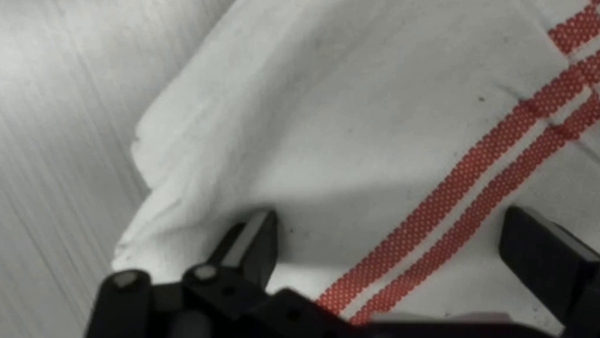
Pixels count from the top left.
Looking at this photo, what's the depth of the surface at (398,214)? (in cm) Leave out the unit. 15.0
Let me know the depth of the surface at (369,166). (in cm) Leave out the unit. 14.6
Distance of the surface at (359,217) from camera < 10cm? Nope
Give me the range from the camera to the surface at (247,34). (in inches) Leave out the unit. 5.3
